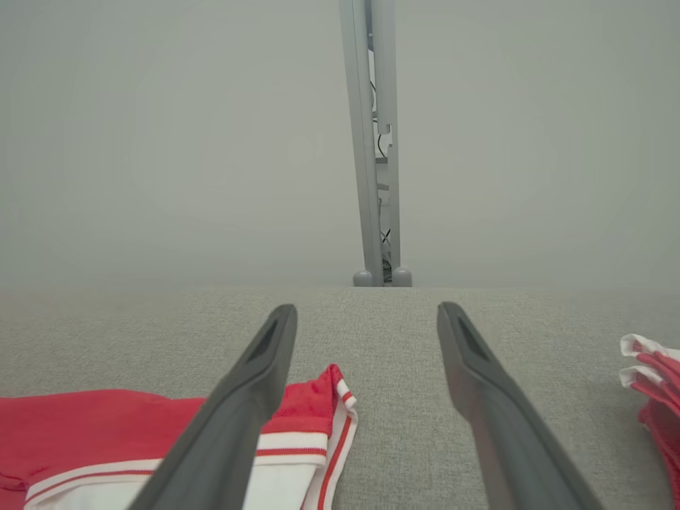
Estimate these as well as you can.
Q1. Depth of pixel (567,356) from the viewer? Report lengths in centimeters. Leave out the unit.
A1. 24.8

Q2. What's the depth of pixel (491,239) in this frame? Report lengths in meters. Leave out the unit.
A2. 0.614

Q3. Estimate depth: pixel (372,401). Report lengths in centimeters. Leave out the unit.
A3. 22.6

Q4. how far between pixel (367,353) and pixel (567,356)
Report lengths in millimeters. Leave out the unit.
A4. 153

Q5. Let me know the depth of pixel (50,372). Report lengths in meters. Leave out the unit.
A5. 0.293

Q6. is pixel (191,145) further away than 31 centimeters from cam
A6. yes

